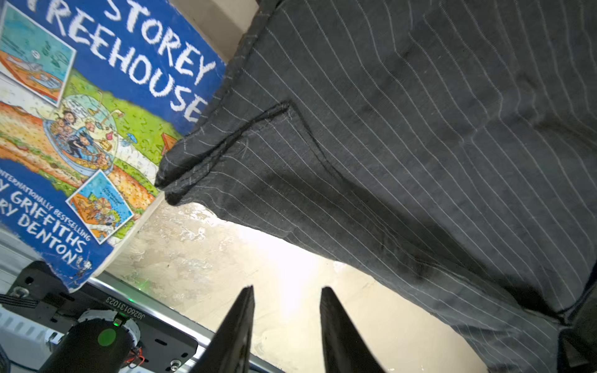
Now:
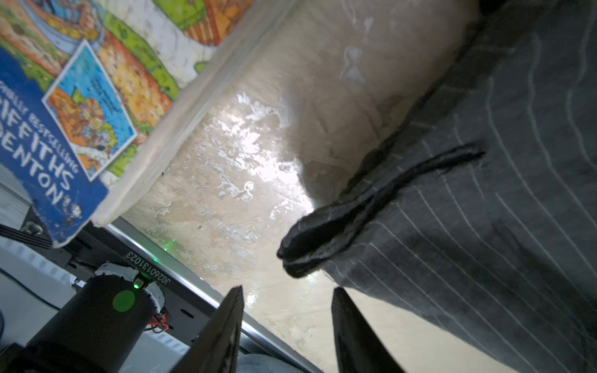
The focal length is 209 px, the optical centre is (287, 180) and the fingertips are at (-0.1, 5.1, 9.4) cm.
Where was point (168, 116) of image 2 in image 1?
[151, 204]
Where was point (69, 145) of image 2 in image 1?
[84, 224]
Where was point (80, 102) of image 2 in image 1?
[94, 200]
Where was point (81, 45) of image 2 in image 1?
[97, 172]
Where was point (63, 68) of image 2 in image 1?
[83, 183]
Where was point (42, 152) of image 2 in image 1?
[61, 231]
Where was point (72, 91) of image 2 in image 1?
[89, 194]
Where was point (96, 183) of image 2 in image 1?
[104, 244]
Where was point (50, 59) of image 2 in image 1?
[75, 179]
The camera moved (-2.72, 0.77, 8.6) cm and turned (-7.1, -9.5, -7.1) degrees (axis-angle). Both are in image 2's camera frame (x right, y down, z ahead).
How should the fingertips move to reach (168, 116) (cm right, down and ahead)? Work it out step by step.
Same point in image 1: (151, 204)
Lens distortion: small, but non-square pixels can throw off triangulation
Estimated depth: about 7.5 cm
Right of the camera = (x - centre x) * depth / focal length = (168 - 287) * 7.5 / 209 = -4.3 cm
Down from the camera = (y - centre y) * depth / focal length = (116 - 180) * 7.5 / 209 = -2.3 cm
Offset = (right, down, depth) - fingertips = (-4.3, -2.3, 7.5) - (-0.1, 5.1, 9.4) = (-4.2, -7.4, -1.9) cm
Between the fingers? no
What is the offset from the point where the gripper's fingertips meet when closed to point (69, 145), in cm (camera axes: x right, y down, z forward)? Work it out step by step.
Same point in image 1: (84, 224)
Lens distortion: small
With the camera's turn undone = (84, 224) rotated by (7.1, 9.5, 7.1) degrees = (142, 174)
Disparity in x = 142 - 69 = 73 px
Pixels from centre = 142 - 287 = -145 px
Depth = (focal length * move right - pixels from centre * move ahead) / disparity = (209 * (-2.72) - (-145) * 8.6) / 73 = (-568.48 - (-1247)) / 73 = 678.52 / 73 = 9.3 cm
Right of the camera = (x - centre x) * depth / focal length = (69 - 287) * 9.3 / 209 = -9.7 cm
Down from the camera = (y - centre y) * depth / focal length = (145 - 180) * 9.3 / 209 = -1.6 cm
Offset = (right, down, depth) - fingertips = (-9.7, -1.6, 9.3) - (-0.1, 5.1, 9.4) = (-9.6, -6.7, -0.1) cm
Between the fingers? no
